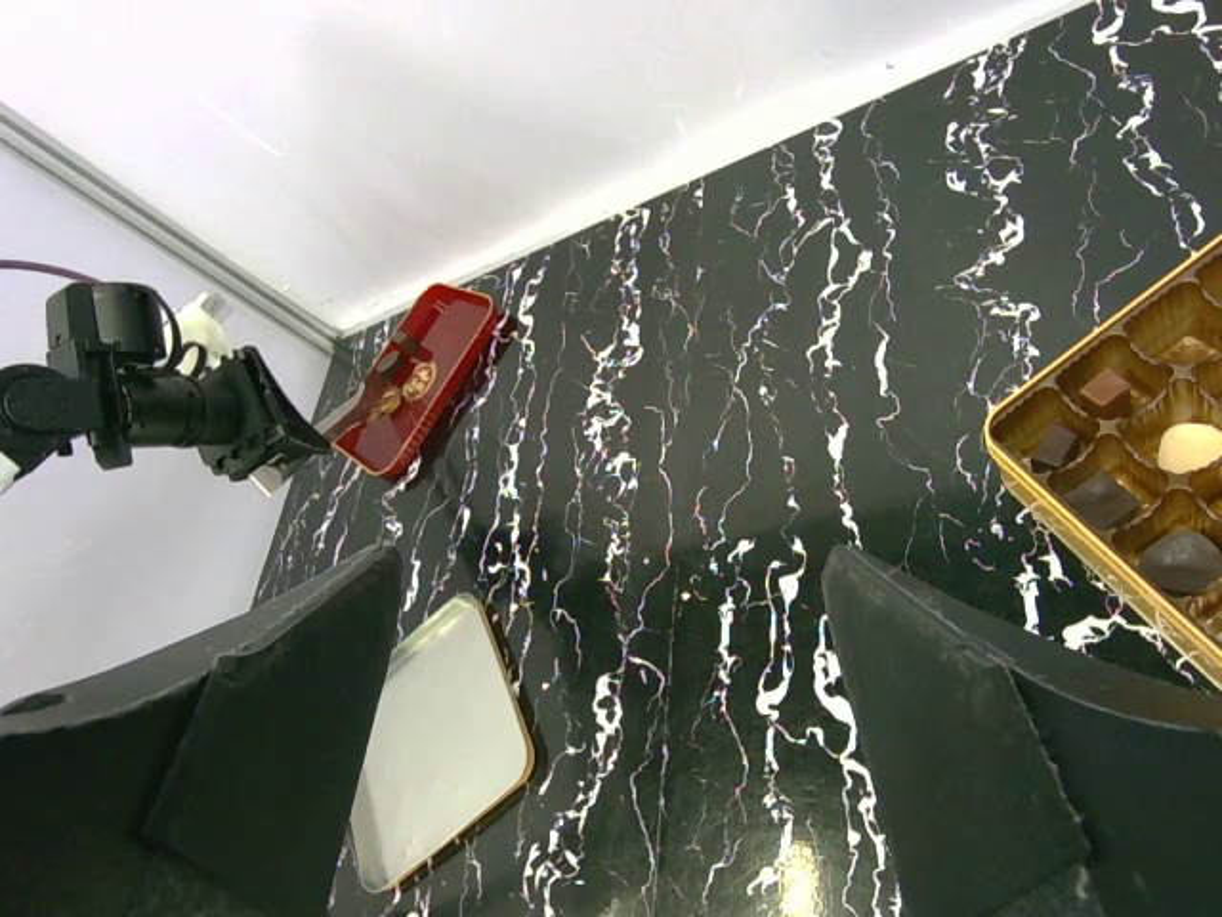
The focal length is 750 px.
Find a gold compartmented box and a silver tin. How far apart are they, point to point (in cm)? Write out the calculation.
Gold compartmented box: at (1041, 488), depth ≈ 38.6 cm
Silver tin: at (442, 734), depth ≈ 62.4 cm
Difference in the image plane ≈ 42.5 cm
Depth difference = 62.4 − 38.6 = 23.8 cm
Distance = √(difference in the image plane² + depth difference²) = √(42.5² + 23.8²) = 48.7 cm
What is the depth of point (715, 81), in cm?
69.9
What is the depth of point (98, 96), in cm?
77.7
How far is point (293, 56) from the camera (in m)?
0.715
